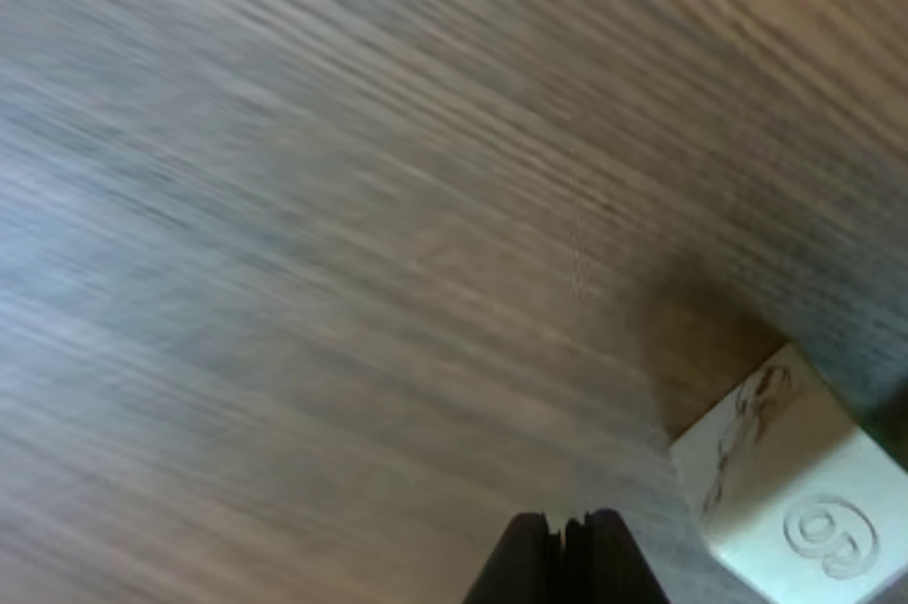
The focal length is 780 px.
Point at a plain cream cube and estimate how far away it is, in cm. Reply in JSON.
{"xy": [818, 518], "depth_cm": 11.9}
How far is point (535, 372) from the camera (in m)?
0.14
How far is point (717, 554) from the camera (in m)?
0.12
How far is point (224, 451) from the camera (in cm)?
14.1
